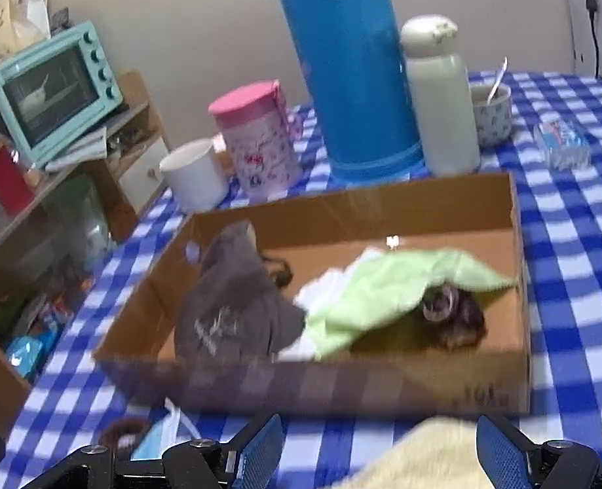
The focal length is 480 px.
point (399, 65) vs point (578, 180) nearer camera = point (578, 180)
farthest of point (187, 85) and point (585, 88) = point (187, 85)
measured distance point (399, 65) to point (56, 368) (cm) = 52.6
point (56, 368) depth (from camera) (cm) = 50.2
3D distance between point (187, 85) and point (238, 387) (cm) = 124.1
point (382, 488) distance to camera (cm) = 24.0
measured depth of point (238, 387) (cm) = 33.3
